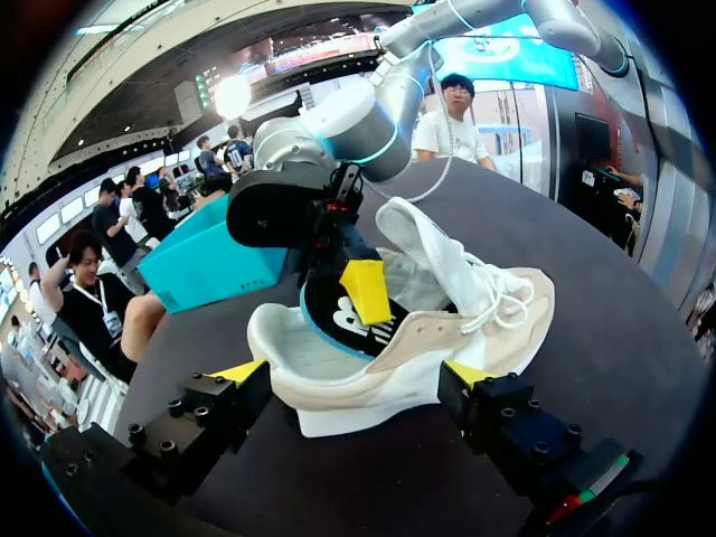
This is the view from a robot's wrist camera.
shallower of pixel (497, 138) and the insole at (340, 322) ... The insole at (340, 322).
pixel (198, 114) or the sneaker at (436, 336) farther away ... Pixel (198, 114).
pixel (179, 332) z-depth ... 14.0 inches.
